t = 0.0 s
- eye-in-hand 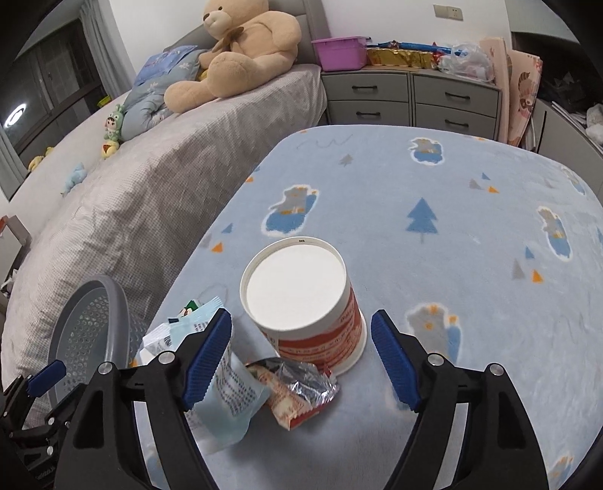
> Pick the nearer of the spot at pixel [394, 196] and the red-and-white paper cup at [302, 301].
the red-and-white paper cup at [302, 301]
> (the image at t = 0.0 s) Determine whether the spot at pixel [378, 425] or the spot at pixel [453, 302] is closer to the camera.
the spot at pixel [378, 425]
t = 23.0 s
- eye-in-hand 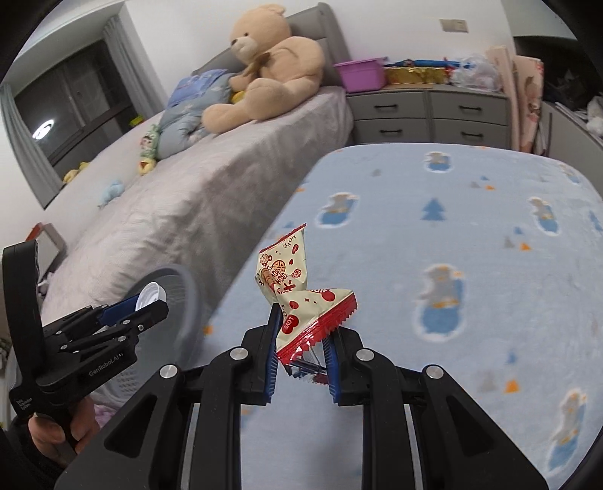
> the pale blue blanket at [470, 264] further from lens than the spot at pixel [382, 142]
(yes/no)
no
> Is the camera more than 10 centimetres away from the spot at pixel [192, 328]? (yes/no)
yes
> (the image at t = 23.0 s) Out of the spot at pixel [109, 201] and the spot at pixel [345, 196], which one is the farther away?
the spot at pixel [109, 201]
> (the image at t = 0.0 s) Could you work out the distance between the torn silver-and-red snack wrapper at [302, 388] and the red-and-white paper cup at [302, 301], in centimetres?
~6.0 centimetres
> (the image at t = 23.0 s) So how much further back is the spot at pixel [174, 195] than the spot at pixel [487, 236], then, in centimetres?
~31.2 centimetres
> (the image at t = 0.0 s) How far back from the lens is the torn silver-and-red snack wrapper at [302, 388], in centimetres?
~11.9 centimetres
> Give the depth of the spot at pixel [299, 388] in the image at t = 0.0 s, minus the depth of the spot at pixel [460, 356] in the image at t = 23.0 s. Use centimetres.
-3.4 centimetres
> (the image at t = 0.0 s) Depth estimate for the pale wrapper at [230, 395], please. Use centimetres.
~10.2 centimetres
